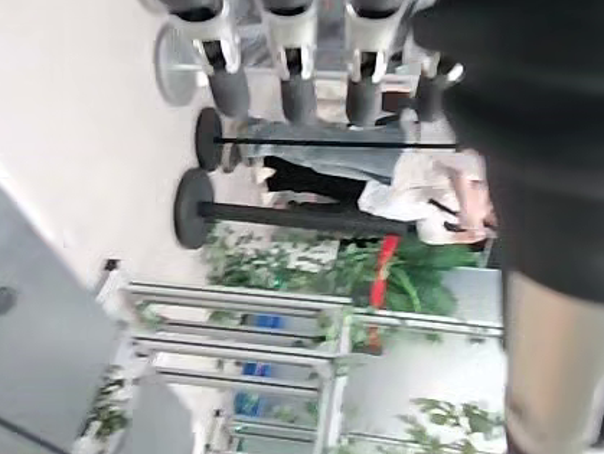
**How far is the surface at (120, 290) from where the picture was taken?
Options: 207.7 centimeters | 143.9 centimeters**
143.9 centimeters

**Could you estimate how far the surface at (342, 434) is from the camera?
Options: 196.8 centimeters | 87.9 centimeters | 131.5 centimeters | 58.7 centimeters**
131.5 centimeters

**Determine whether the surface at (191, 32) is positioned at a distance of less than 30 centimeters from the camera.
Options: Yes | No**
Yes

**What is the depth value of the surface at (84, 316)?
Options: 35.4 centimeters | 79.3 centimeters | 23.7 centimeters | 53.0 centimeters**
53.0 centimeters

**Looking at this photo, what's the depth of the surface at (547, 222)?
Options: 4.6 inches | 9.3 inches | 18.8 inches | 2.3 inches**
2.3 inches

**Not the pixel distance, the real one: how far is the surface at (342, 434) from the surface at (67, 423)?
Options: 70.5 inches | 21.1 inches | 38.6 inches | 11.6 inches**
38.6 inches

